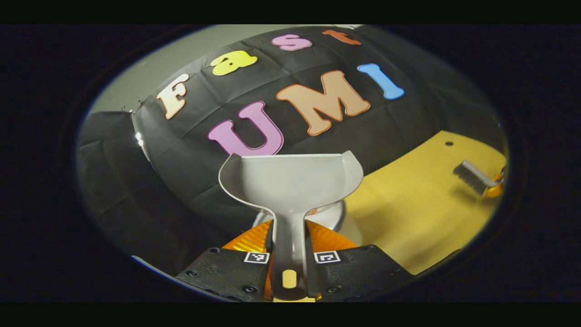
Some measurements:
Guess how far the point at 317,257 is from the lens. (in cm) A rough figure will do. Return JSON.

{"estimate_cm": 7}

Tell me: the point at 249,240 or the point at 285,220, which is nearer the camera? Return JSON.

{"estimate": "point at 249,240"}

how far the point at 242,242 from the point at 317,257
(in cm) A rough figure will do. Return JSON.

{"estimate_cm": 6}

What's the distance to the point at 242,242 from the camera position? (in cm) A rough figure will do. Return JSON.

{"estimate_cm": 9}

Need to know if the point at 317,242 is further from the camera than the point at 346,256. Return JSON.

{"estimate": true}

The point at 346,256 is how far from the point at 249,240? (in cm) A rough figure will do. Return JSON.

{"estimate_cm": 7}

Let me know the depth of the point at 245,237. (in cm) A rough figure will do. Return JSON.

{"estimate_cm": 10}

